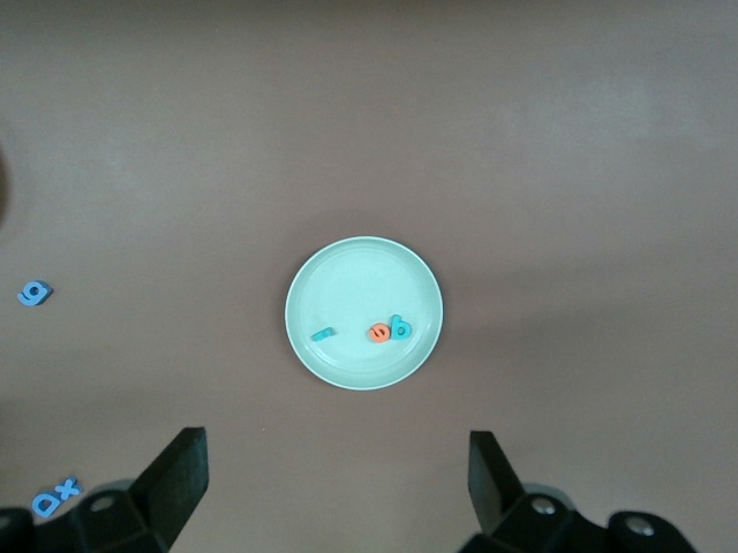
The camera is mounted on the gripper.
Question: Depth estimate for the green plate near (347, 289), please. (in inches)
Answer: 22.7 inches

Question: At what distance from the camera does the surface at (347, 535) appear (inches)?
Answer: 25.0 inches

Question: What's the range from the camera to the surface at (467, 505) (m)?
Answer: 0.643 meters

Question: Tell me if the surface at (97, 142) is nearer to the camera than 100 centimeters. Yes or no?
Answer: yes

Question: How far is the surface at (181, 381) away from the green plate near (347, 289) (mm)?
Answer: 248 millimeters

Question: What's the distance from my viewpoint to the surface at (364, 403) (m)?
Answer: 0.606 meters

